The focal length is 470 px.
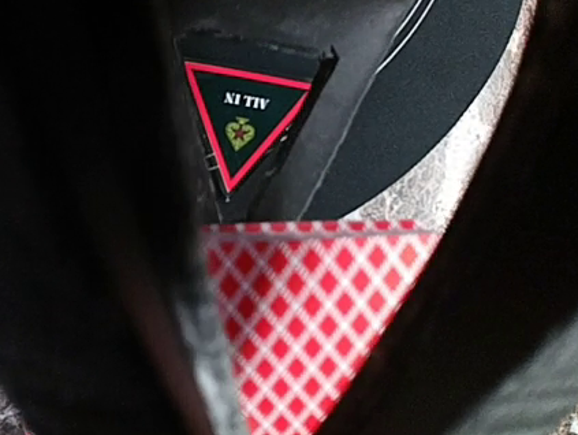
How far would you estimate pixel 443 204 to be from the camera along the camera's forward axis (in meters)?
0.223

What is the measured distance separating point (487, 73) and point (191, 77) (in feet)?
0.474

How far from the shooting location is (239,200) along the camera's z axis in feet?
0.696

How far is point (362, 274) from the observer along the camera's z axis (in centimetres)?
5.4

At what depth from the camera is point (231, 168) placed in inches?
7.91

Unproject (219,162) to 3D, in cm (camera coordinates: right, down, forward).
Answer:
(-3.0, -2.4, 20.0)

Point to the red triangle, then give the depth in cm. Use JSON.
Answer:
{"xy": [248, 125], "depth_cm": 19.9}

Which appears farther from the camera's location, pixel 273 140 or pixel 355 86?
pixel 273 140

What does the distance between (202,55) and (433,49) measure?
0.111 m

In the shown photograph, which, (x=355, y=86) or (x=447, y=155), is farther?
(x=447, y=155)

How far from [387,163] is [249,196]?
0.217ft

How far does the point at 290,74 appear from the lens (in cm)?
20.4

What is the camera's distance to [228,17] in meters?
0.094

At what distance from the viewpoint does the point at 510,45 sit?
0.215 m

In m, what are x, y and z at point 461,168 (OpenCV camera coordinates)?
(0.085, -0.023, 0.221)

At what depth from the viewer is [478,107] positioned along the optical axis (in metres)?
0.218

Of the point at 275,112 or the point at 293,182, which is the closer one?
the point at 293,182

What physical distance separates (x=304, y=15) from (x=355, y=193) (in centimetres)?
12.8
